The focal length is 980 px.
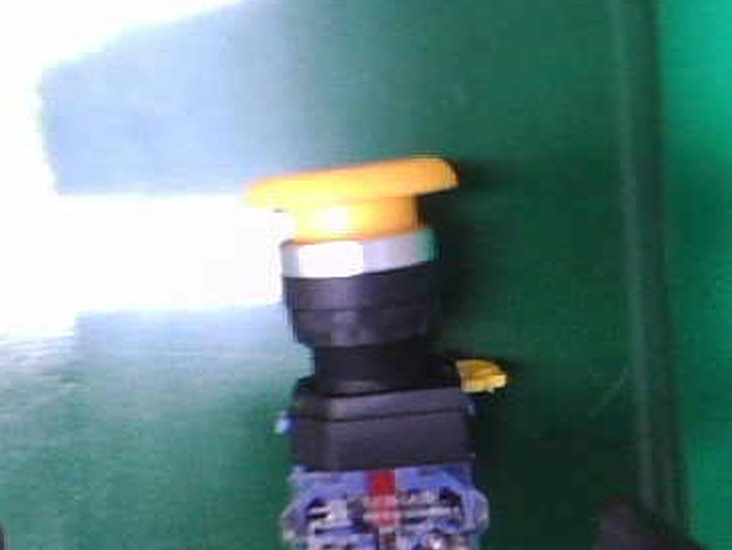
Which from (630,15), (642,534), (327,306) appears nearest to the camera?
(642,534)

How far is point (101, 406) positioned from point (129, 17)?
7.9cm

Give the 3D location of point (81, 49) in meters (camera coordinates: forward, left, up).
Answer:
(0.195, 0.057, 0.045)

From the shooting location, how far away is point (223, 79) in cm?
19.4

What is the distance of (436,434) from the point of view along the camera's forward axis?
0.169 m

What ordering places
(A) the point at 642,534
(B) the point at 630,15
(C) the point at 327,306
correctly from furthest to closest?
1. (B) the point at 630,15
2. (C) the point at 327,306
3. (A) the point at 642,534

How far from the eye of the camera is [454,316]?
19.6cm

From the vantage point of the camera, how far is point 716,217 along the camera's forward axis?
26.2 centimetres

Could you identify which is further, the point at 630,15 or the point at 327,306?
the point at 630,15

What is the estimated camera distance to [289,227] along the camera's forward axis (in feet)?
0.643

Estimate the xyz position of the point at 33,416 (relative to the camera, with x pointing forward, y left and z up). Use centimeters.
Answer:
(20.1, 6.9, -2.9)

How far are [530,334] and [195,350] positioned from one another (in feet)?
0.220

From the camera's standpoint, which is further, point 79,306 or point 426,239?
point 79,306

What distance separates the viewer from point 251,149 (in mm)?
195

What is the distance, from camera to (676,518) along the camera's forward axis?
0.651 ft

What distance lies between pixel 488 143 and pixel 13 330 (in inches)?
4.06

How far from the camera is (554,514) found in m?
0.198

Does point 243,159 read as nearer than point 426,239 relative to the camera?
No

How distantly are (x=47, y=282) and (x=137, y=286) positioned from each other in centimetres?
1.9

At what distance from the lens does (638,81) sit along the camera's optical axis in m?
0.193

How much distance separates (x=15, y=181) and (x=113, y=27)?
0.037 m

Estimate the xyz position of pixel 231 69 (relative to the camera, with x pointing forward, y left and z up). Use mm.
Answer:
(194, 26, 40)

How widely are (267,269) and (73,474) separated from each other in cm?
6.0
